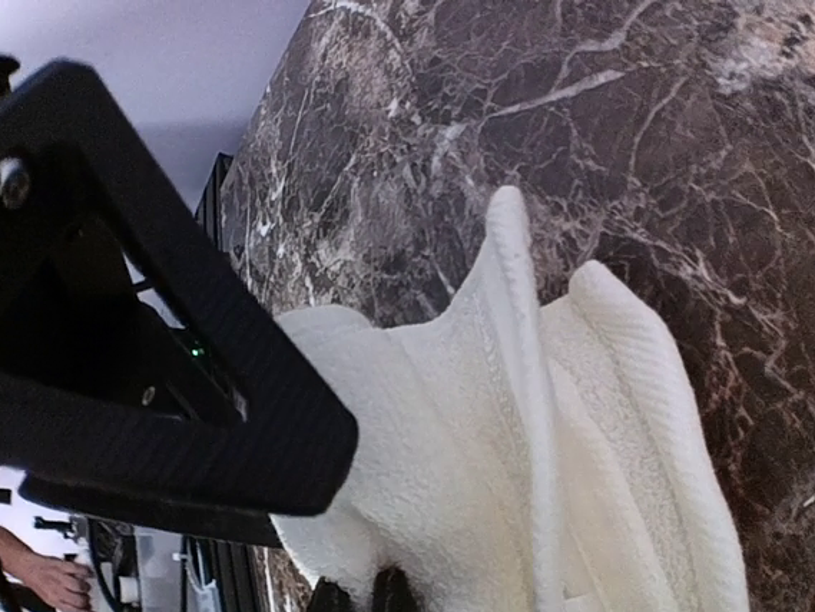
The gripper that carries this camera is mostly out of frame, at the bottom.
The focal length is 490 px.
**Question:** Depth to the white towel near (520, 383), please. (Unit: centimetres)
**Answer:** 9.0 cm

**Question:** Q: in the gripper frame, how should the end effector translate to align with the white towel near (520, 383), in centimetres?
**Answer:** Right: 3.0 cm, up: 4.2 cm

